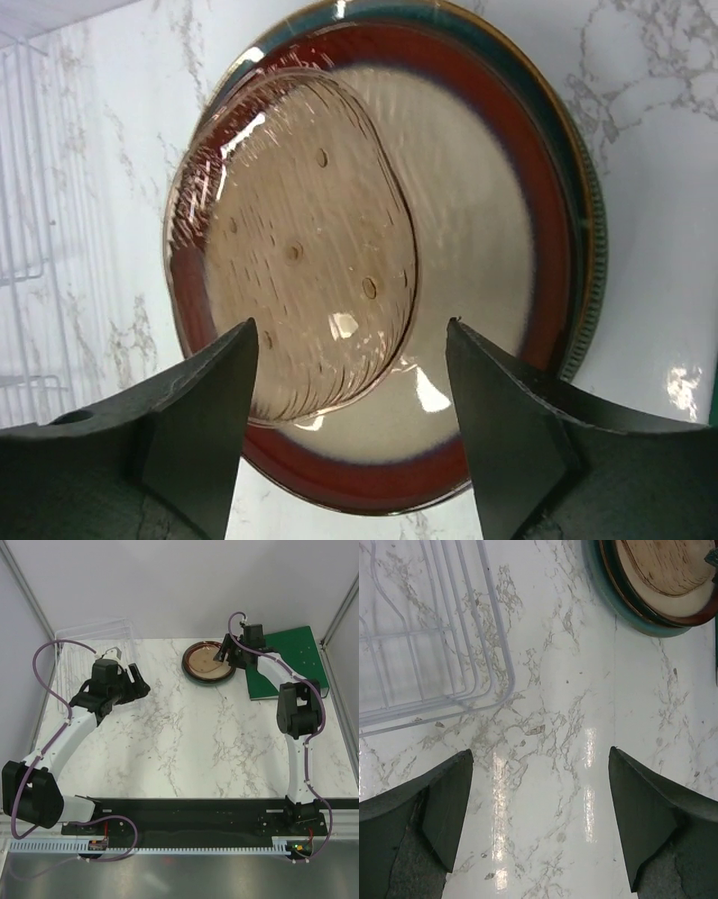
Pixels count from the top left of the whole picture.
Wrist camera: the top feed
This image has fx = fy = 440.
Is the reddish-brown plate at (483, 258) in excess of 0.09 meters from the lens? True or false? -> True
Is point (178, 227) in excess of 0.1 meters from the lens? True or false? -> True
Is point (127, 223) in excess of 0.7 meters from the lens? True or false? -> False
Is point (224, 88) in excess of 0.1 meters from the lens? True or false? -> True
